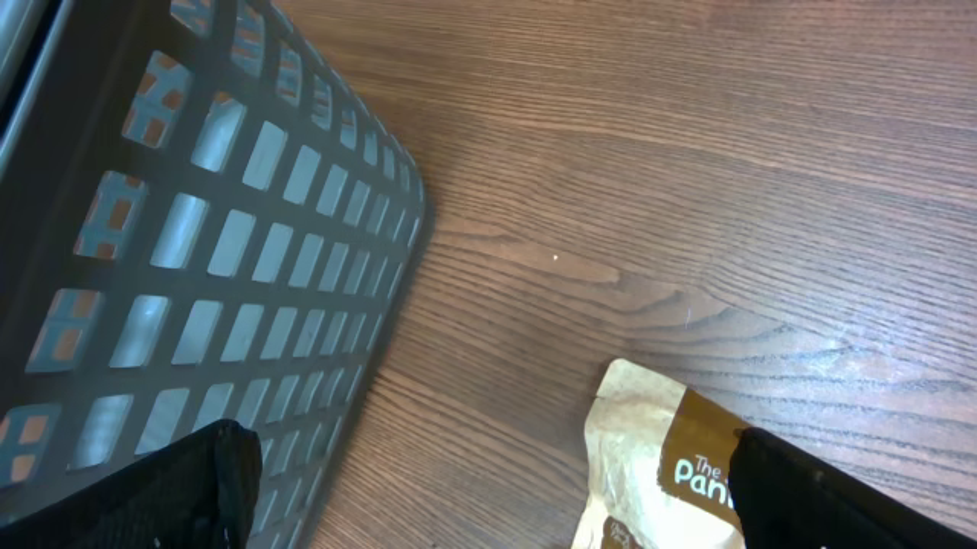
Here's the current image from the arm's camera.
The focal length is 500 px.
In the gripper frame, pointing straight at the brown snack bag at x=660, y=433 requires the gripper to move down.
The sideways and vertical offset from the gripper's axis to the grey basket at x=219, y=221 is 0.098 metres left and 0.010 metres up.
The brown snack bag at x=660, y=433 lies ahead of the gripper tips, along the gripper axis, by 0.127 metres.
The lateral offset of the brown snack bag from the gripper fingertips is 0.091 metres right.
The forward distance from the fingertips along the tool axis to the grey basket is 0.099 metres.
